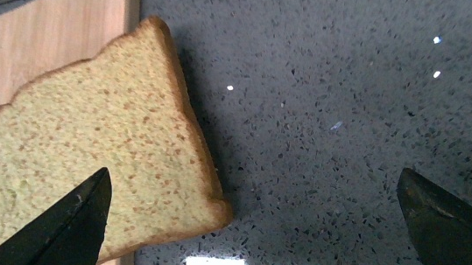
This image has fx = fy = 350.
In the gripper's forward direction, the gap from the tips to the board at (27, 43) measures 152 millimetres.
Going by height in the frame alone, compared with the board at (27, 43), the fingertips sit lower.
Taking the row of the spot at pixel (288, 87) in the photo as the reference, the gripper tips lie below it.
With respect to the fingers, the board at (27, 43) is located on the left.
